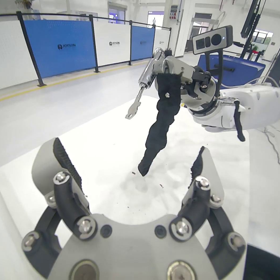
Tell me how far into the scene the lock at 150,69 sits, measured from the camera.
It's roughly 180 millimetres from the lens.
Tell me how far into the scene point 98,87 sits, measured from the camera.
It's roughly 2466 millimetres from the lens.
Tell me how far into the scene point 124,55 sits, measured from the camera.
It's roughly 3948 millimetres from the lens.
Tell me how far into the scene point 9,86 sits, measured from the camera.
It's roughly 1944 millimetres from the lens.
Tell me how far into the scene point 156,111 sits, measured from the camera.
It's roughly 648 millimetres from the lens.
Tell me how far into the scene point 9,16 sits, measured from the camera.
It's roughly 1592 millimetres from the lens.
